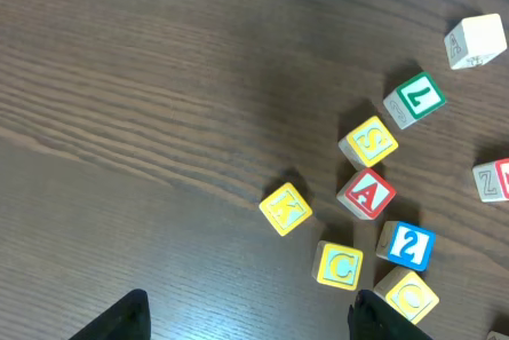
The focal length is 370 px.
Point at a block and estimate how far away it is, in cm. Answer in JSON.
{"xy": [476, 44], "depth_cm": 28.7}
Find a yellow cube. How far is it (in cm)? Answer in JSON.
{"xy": [402, 289], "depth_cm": 27.2}
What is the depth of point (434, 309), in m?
0.298
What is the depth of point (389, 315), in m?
0.077
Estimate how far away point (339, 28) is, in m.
0.325
